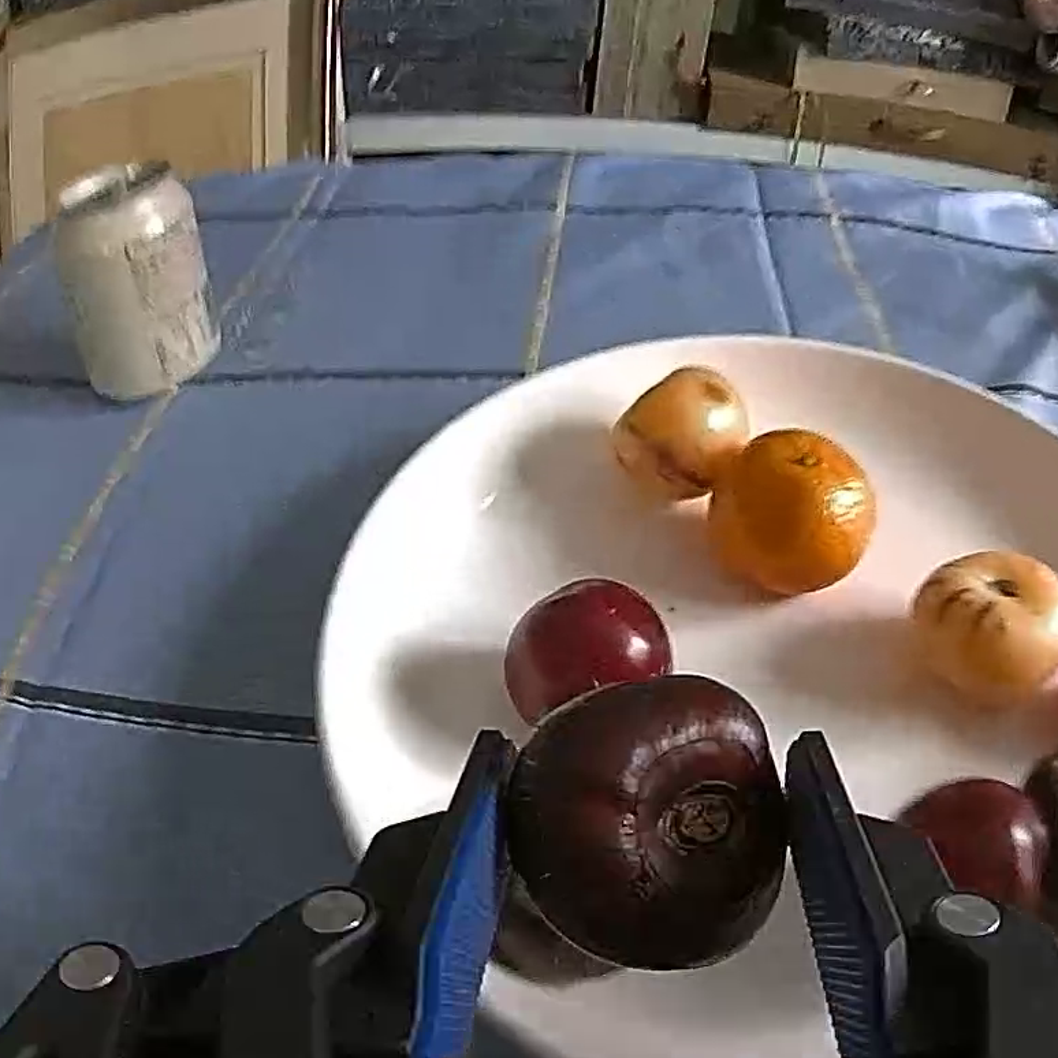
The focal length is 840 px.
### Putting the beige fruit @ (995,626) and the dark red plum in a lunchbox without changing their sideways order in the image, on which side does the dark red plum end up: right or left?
left

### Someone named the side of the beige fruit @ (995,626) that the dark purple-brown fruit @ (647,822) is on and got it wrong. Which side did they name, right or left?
right

